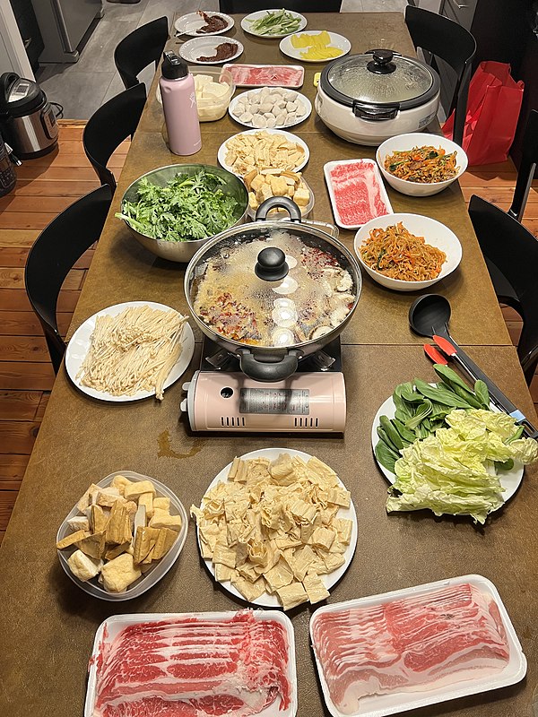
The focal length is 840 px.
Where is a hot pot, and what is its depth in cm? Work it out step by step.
Pixel: (273, 290)
Edge pixels: (195, 321), (353, 258)
Apparent size = √((353 - 195)² + (321 - 258)²) = 170 px
Actual size ≈ 26.5 cm
Distance = focal length × actual size / apparent size = 840 × 26.5 / 170 = 130.9 cm
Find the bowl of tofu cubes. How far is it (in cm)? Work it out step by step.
Pixel: (122, 536)
Edge pixels: (74, 583), (170, 490)
Apparent size = √((170 - 74)² + (583 - 490)²) = 134 px
Actual size ≈ 18.0 cm
Distance = focal length × actual size / apparent size = 840 × 18.0 / 134 = 112.8 cm
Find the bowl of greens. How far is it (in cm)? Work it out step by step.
Pixel: (183, 208)
Edge pixels: (118, 218), (247, 193)
Apparent size = √((247 - 118)² + (218 - 193)²) = 131 px
Actual size ≈ 24.9 cm
Distance = focal length × actual size / apparent size = 840 × 24.9 / 131 = 159.7 cm
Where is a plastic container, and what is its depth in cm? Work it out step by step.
Pixel: (153, 567)
Edge pixels: (83, 590), (177, 498)
Apparent size = √((177 - 83)² + (590 - 498)²) = 132 px
Actual size ≈ 17.9 cm
Distance = focal length × actual size / apparent size = 840 × 17.9 / 132 = 113.9 cm
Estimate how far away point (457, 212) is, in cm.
174.4
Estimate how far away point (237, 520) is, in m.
1.178
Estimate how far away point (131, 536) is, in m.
1.134
